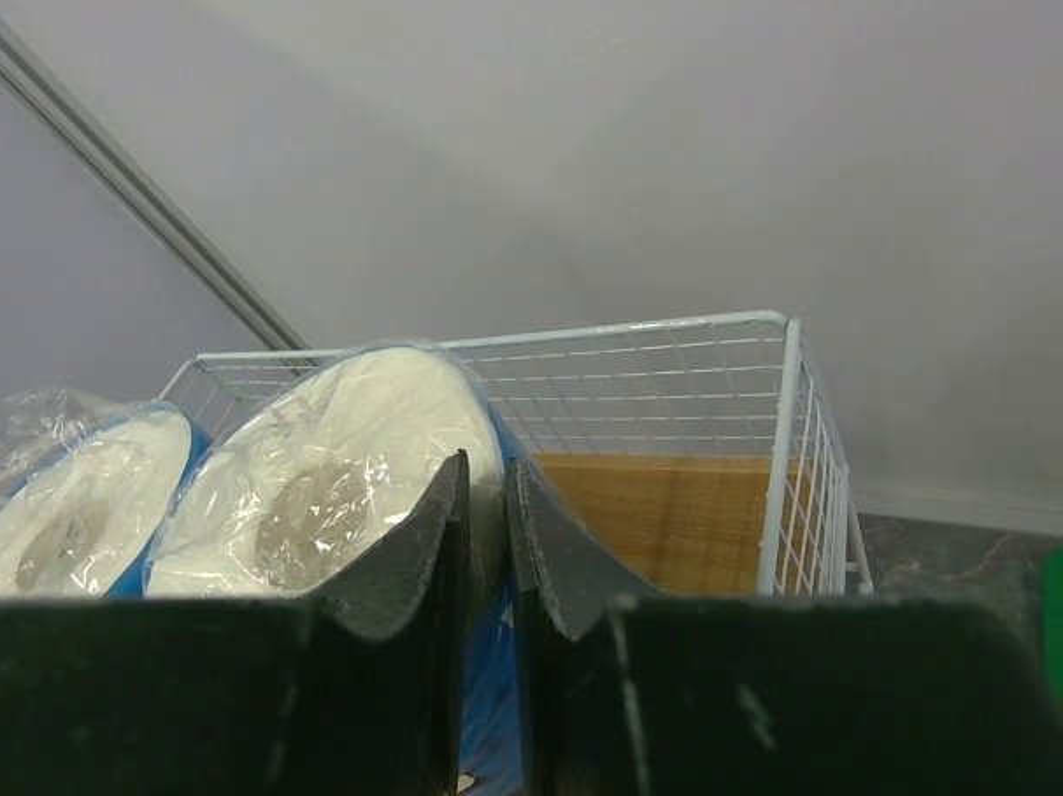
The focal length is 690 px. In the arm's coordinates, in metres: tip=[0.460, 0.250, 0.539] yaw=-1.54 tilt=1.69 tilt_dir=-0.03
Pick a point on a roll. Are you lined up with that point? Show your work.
Roll: at (71, 533)
Going straight down, the gripper lands at: (495, 480)
Gap right in the picture ≈ -0.143 m
Gap up in the picture ≈ 0.028 m, after correcting for the viewing angle (in raw pixels, the point is below the landing spot)
Picture right, in the arm's axes = (cos(yaw), sin(yaw)) = (cos(-1.54), sin(-1.54)) = (0.031, -1.000)
Picture up, in the arm's axes = (-sin(yaw), cos(yaw)) = (1.000, 0.031)
Move = gap right * picture right + gap up * picture up = -0.143 * (0.031, -1.000) + 0.028 * (1.000, 0.031) = (0.024, 0.144) m
Target = tip + move = (0.460, 0.250) + (0.024, 0.144) = (0.484, 0.394) m
Length of the move = sqrt(0.024^2 + 0.144^2) = 0.146 m
Lined up (within 0.02 m)? 0.146 >= 0.02, so no
